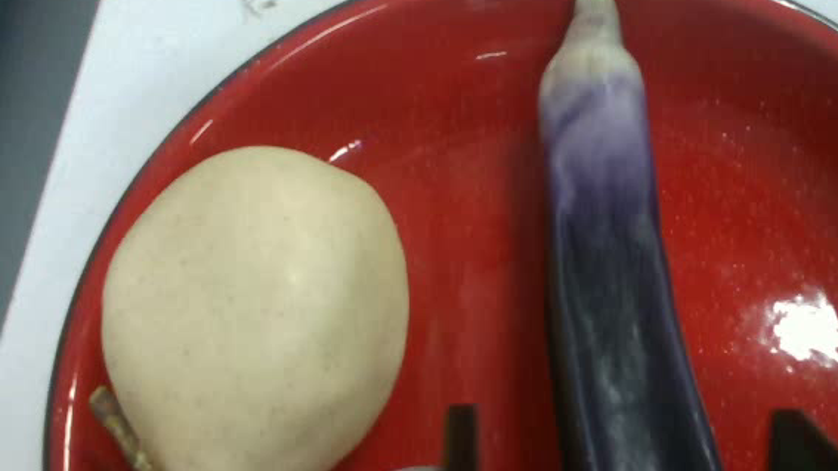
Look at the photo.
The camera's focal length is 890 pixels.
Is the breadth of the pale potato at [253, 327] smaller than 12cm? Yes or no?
Yes.
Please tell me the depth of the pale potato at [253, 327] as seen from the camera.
19.1cm.
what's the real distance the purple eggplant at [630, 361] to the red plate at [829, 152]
8.3cm.
